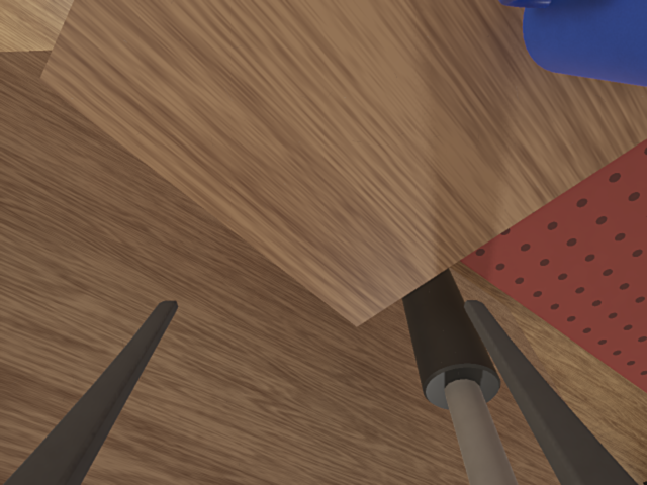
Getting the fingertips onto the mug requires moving 13.2 cm to the right, 8.9 cm up and 9.4 cm forward.
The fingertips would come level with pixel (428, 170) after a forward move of 16.8 cm.
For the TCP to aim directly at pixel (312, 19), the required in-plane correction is 0.6 cm to the left and 10.2 cm up.
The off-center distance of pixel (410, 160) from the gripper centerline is 7.3 cm to the right.
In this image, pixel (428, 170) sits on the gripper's right.
